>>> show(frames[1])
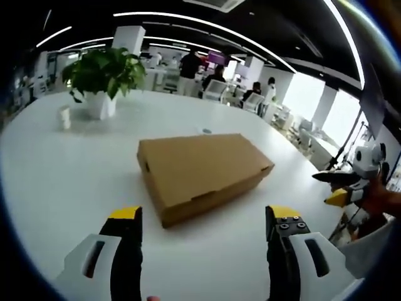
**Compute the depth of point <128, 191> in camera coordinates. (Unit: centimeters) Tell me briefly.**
Roughly 24.0 cm.

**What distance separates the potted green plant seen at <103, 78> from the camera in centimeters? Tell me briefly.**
30.5 cm or so.

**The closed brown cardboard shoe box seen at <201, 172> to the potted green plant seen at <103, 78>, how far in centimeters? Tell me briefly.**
Roughly 44.9 cm in a straight line.

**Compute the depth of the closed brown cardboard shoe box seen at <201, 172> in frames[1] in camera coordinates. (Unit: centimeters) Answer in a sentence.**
The camera is 22.4 cm from the closed brown cardboard shoe box seen at <201, 172> in frames[1].

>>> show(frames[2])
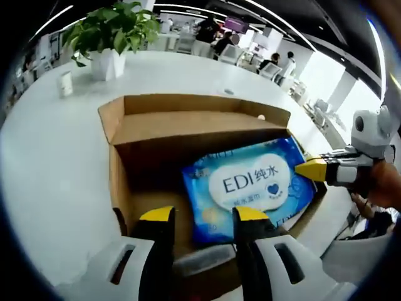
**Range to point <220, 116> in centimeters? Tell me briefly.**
Roughly 25.2 cm.

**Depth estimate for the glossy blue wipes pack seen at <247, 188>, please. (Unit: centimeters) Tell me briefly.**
Estimated at 14.7 cm.

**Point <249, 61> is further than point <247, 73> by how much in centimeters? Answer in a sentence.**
I'd say 236.5 cm.

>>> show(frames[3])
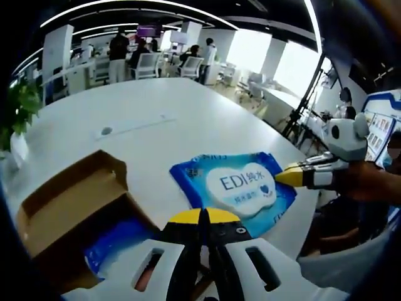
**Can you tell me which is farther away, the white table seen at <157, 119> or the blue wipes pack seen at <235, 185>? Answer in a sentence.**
My answer is the white table.

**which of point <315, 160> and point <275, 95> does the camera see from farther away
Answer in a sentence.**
That's point <275, 95>.

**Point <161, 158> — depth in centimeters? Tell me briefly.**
32.2 cm.

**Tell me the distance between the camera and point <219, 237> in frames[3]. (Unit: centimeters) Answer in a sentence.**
The camera is 6.7 cm from point <219, 237> in frames[3].

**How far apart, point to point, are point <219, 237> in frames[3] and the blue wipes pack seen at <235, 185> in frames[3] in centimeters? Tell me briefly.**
Roughly 8.6 cm in a straight line.

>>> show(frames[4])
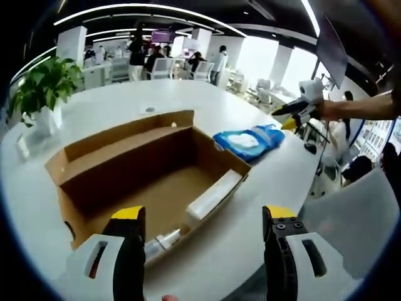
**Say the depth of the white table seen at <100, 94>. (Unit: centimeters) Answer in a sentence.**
I'd estimate 56.4 cm.

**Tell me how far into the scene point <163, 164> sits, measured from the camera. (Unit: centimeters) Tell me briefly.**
Looks like 26.8 cm.

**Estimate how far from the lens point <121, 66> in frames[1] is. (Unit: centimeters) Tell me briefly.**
About 33.3 cm from the camera.

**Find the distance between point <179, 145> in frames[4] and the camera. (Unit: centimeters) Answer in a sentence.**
It's roughly 27.6 cm from the lens.

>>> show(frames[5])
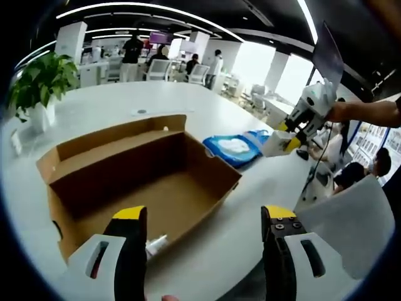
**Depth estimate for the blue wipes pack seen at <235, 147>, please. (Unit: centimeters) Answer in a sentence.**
I'd estimate 37.5 cm.

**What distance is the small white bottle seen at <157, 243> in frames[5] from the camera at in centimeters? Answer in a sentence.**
I'd estimate 14.7 cm.

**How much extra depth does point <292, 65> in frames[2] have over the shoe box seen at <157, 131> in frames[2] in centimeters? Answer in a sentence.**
That's about 224.9 cm.

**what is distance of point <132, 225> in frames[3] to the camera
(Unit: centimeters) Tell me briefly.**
Looks like 14.5 cm.

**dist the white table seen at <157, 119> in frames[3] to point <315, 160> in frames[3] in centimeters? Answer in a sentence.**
I get 47.4 cm.

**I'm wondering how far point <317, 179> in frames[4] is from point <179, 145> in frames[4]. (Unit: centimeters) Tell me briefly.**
Close to 214.5 cm.

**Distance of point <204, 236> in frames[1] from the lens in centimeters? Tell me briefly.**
Close to 21.3 cm.

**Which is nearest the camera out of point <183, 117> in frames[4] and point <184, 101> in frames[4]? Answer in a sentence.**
I'd say point <183, 117> in frames[4].

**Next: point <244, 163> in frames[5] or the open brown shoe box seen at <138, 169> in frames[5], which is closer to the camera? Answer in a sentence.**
The closer one is the open brown shoe box seen at <138, 169> in frames[5].

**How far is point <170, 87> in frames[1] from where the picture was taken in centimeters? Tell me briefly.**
Looks like 281.3 cm.

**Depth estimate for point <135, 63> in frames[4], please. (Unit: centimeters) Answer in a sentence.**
It's 203.0 cm away.

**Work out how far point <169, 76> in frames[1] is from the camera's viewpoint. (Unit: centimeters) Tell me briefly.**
Approximately 266.0 cm.

